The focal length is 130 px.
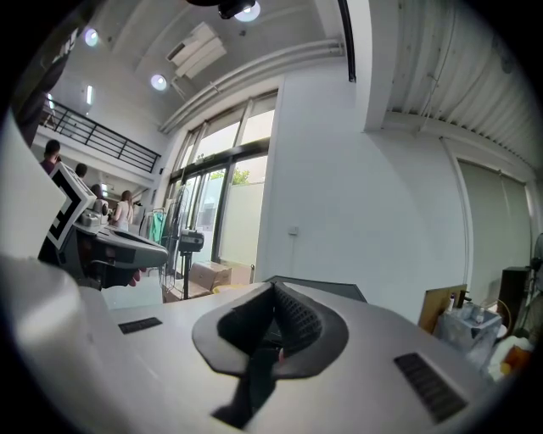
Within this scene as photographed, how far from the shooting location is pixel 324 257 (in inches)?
45.03

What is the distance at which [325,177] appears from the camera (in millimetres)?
1292

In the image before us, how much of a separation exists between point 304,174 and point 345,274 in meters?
1.120

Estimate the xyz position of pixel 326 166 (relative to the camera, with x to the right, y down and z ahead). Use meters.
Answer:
(0.570, -0.563, 1.309)

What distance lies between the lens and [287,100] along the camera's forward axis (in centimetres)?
179.0

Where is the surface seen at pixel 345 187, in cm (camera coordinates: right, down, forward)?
(72.1, -30.2, 118.9)

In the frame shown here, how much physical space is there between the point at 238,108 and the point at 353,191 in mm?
3687

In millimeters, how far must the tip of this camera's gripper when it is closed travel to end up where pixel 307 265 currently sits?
1205

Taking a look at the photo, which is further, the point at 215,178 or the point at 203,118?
the point at 203,118

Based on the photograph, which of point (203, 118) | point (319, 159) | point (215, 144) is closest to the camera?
point (319, 159)

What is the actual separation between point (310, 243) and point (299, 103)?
2154 mm

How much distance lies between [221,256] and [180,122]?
4678 millimetres

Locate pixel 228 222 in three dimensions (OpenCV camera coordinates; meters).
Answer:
(-0.775, 0.085, 2.098)

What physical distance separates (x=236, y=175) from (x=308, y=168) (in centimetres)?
142.8

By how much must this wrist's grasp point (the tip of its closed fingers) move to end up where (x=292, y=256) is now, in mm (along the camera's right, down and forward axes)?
(187, 342, 1158)

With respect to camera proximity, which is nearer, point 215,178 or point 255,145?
point 255,145

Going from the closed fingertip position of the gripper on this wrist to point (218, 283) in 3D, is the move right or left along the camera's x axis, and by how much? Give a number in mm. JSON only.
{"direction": "left", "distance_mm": 689}

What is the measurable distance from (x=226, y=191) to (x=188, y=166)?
1.735 m

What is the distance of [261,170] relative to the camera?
80.53 inches

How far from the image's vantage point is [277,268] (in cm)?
129.5

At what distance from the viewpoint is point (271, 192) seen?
1.499 metres

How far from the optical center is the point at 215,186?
2405mm

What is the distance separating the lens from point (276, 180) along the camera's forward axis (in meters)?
1.518

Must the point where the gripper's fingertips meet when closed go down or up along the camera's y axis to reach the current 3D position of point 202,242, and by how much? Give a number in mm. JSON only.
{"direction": "down", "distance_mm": 151}

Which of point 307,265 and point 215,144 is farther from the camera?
point 215,144

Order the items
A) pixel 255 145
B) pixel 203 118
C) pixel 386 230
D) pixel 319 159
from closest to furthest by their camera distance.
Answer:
pixel 386 230
pixel 319 159
pixel 255 145
pixel 203 118

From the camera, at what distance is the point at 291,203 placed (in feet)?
4.540
